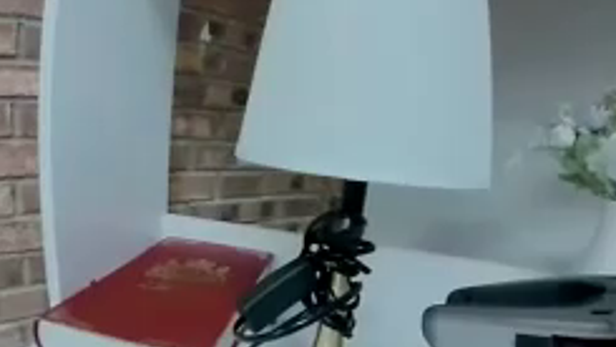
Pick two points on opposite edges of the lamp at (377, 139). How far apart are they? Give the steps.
Real size: about 12.6 cm
Edges: (242, 135), (489, 144)
Apparent size = sqrt((489 - 242)^2 + (144 - 135)^2) = 247 px
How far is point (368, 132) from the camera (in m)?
0.161
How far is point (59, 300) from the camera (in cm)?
35.0
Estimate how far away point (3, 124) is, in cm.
46.5
